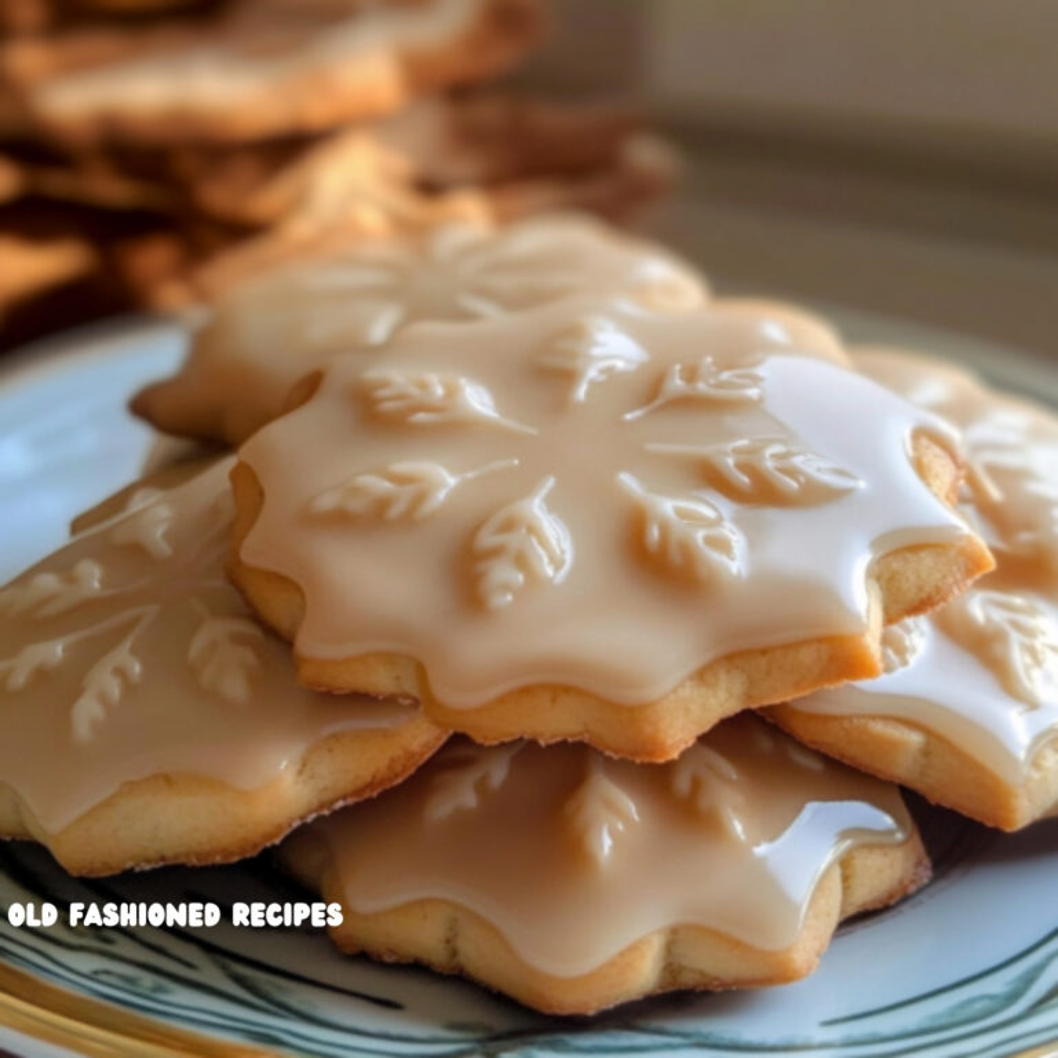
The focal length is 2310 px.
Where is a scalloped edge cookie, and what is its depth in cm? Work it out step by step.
Pixel: (659, 717)
Endpoints: (301, 667), (989, 568)
Span in the image = sqrt((989 - 301)**2 + (667 - 568)**2) = 695 px
Real span ~ 6.7 cm
Distance = focal length * real span / span in the image = 2310 * 6.7 / 695 = 22.3 cm
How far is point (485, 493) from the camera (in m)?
0.235
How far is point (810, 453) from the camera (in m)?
0.238
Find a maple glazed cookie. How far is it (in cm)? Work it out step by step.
Pixel: (599, 521)
Endpoints: (236, 532), (952, 510)
Span in the image = sqrt((952 - 236)**2 + (532 - 510)**2) = 716 px
Real span ~ 7.2 cm
Distance = focal length * real span / span in the image = 2310 * 7.2 / 716 = 23.2 cm
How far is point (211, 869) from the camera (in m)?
0.241
